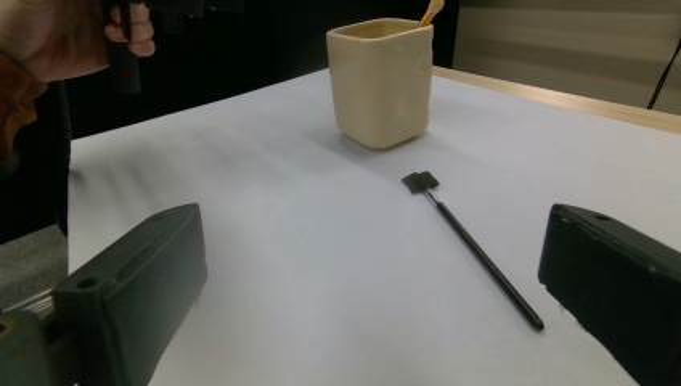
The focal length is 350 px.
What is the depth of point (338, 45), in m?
0.326
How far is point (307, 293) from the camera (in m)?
0.218
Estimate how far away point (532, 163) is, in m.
0.310
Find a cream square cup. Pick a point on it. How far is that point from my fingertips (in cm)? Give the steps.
Where the fingertips would meet: pixel (367, 212), depth: about 11.2 cm
Cream square cup: pixel (379, 49), depth: about 29.6 cm
Ahead = object depth - fingertip depth = 29.6 - 11.2 = 18.4 cm
Right of the fingertips: about 2.5 cm
Down from the fingertips: about -12.8 cm
Straight-line distance = sqrt(ahead^2 + right^2 + down^2) = sqrt(18.4^2 + 2.5^2 + (-12.8)^2) = 22.6 cm
